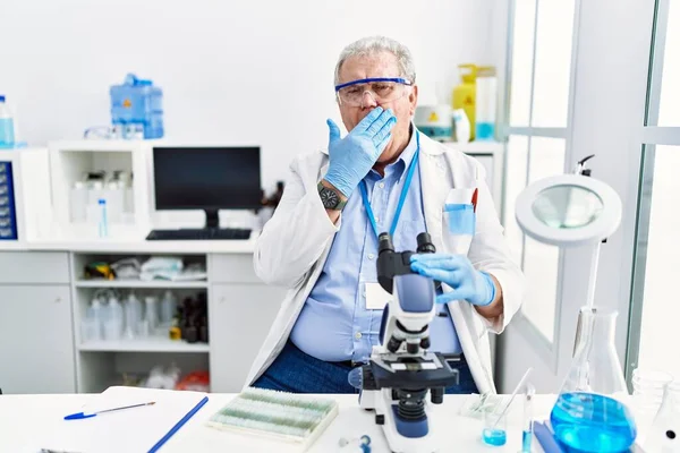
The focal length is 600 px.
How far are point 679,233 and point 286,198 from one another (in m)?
1.09

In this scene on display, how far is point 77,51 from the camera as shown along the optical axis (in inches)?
127

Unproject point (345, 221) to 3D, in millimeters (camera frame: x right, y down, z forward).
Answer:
(15, -15, 1760)

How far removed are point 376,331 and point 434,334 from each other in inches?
6.2

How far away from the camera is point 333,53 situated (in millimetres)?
3219

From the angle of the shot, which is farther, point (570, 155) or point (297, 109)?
point (297, 109)

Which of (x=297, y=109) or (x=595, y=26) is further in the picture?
(x=297, y=109)

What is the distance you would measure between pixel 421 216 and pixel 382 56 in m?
0.47

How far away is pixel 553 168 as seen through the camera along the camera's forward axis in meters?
2.37

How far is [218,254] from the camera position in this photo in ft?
9.30

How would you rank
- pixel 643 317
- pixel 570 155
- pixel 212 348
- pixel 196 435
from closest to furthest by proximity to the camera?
pixel 196 435, pixel 643 317, pixel 570 155, pixel 212 348

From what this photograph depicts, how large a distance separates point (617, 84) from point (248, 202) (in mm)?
1885

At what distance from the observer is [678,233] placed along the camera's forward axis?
1557 mm

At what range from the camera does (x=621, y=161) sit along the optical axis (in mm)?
1712

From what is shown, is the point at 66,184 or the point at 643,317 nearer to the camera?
the point at 643,317

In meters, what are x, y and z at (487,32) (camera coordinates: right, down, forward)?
(0.78, -1.02, 3.18)

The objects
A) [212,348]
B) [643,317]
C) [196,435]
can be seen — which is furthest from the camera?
[212,348]

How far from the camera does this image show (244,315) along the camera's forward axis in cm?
289

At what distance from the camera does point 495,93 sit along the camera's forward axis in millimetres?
3035

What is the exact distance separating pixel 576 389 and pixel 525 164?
5.81ft

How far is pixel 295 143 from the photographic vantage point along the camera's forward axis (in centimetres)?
327

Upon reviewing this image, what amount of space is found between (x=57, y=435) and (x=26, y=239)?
1893 millimetres

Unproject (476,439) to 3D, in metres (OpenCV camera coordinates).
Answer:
(0.26, 0.41, 1.15)
